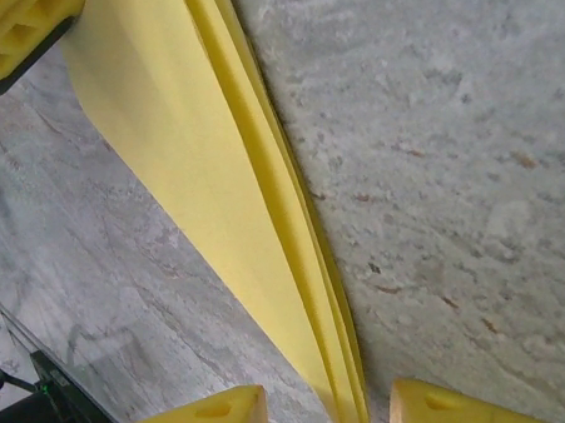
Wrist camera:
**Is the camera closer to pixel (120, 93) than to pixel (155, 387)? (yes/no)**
Yes.

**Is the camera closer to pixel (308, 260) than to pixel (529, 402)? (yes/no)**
No.

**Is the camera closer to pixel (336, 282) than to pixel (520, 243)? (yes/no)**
No.

